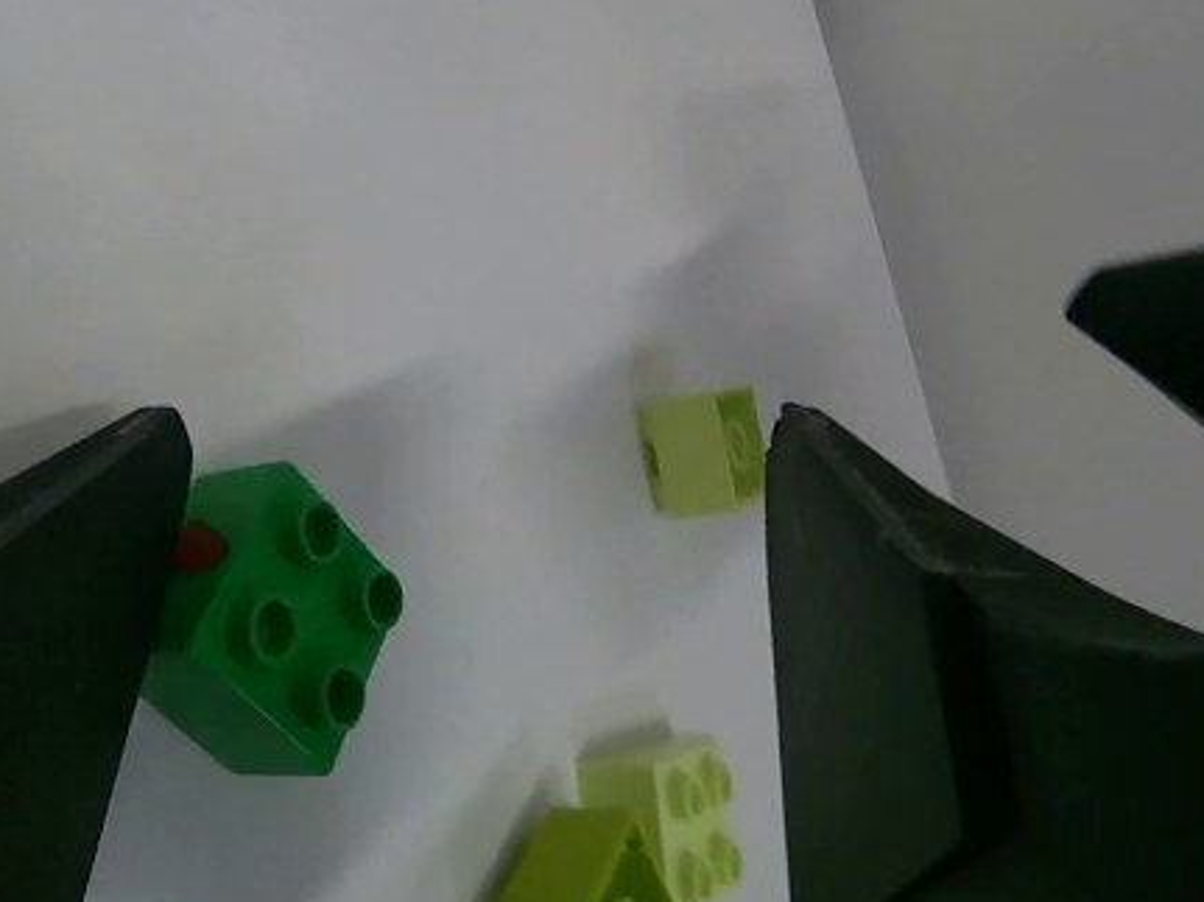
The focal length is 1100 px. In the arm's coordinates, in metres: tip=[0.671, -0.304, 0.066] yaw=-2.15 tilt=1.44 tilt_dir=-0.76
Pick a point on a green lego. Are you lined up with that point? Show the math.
Green lego: pixel (283, 607)
Spot straight below the gripper: (246, 485)
Error right in the image ≈ -0.007 m, ignoring height (the point only appears right of the landing spot because of the viewpoint)
Error up in the image ≈ -0.022 m
Image right, in the arm's axes = (cos(yaw), sin(yaw)) = (cos(-2.15), sin(-2.15)) = (-0.547, -0.837)
Image up, in the arm's axes = (-sin(yaw), cos(yaw)) = (0.837, -0.547)
Move = error right · image right + error up · image up = -0.007 · (-0.547, -0.837) + (-0.022) · (0.837, -0.547) = (-0.015, 0.018) m
New position = tip + move = (0.671, -0.304) + (-0.015, 0.018) = (0.656, -0.286) m
Length of the move = √((-0.015)² + 0.018²) = 0.023 m
Lined up (within 0.02 m)? 0.023 ≥ 0.02, so no
